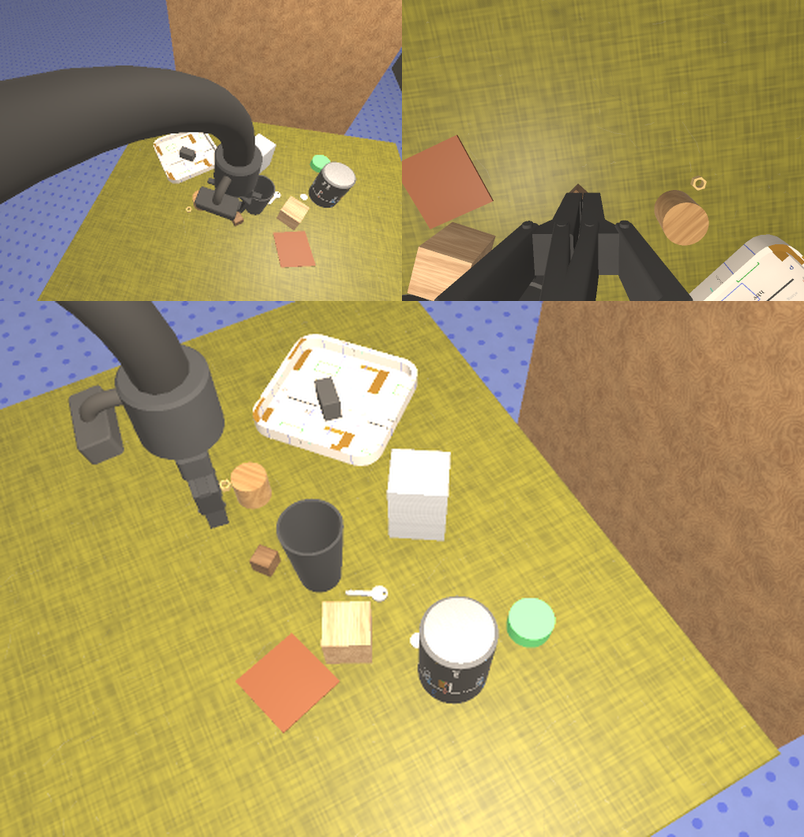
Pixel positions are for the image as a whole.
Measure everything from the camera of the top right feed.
Where along the depth axis is the tile seen at (443, 182), counting from the camera? No need to be exact. Reply in plain English.
About 25 centimetres.
Which of the cylinder seen at (681, 217) and the spot at (739, 182) is at the greater distance from the camera? Reply in plain English.
The spot at (739, 182) is further.
Which object has the greater depth, the spot at (688, 7) or the tray seen at (769, 291)? Reply in plain English.
Probably the tray seen at (769, 291).
What's the camera-distance offset of the nut seen at (700, 185) beyond the cube seen at (447, 258)? No need to be exact. Reply in plain English.
About 4 centimetres further away.
Depth to the spot at (787, 30), please. No need to be exact. Reply in plain English.
23 centimetres from the camera.
